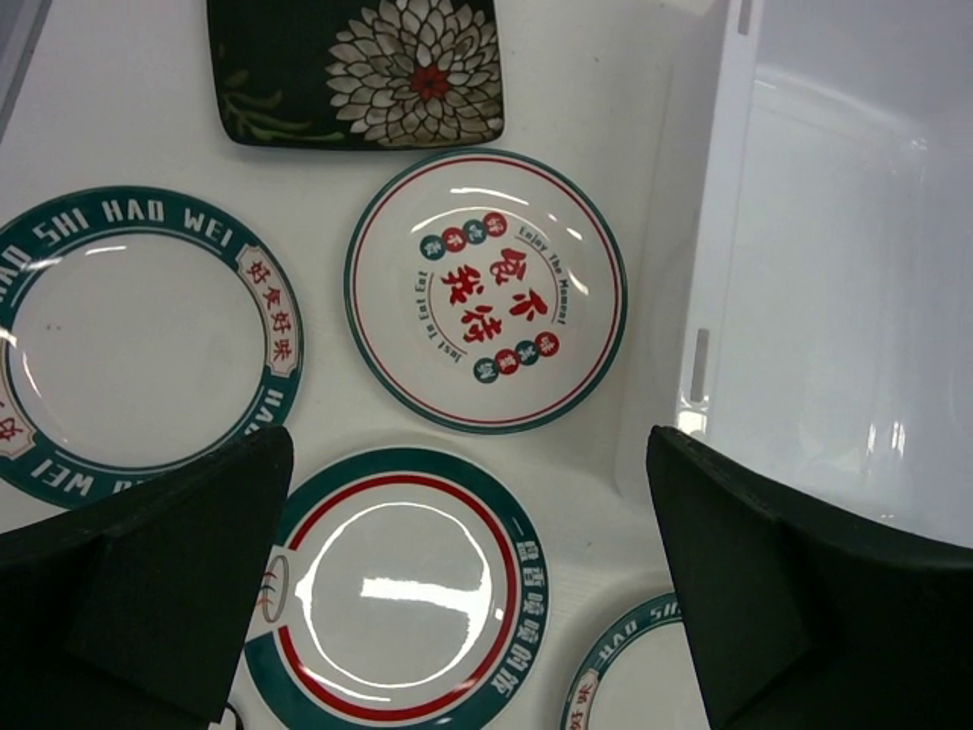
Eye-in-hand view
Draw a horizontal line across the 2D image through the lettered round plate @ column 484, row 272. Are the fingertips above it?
No.
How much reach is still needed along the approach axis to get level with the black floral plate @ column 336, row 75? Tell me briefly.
Around 33.6 cm forward.
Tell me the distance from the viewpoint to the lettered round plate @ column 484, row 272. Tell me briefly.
Roughly 42.3 cm.
